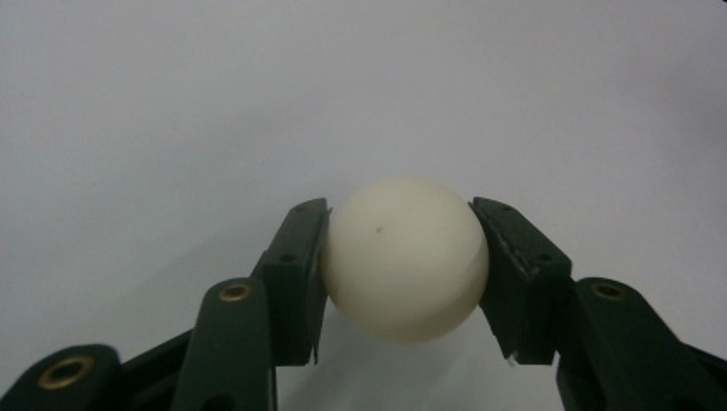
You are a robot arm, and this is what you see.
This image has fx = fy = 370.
In terms of depth, which comes first from the camera: the surface at 487,372 or the surface at 144,65?
=> The nearer one is the surface at 487,372.
What depth does the camera see the surface at 628,266 at?
=> Its depth is about 162mm.
Let me know the depth of the surface at 438,77.
=> I'd estimate 209mm.
Does the camera see the surface at 168,281 from a shorter distance than the surface at 110,158?
=> yep
What is the distance between the camera and the surface at 482,341?
=> Somewhere near 133mm.
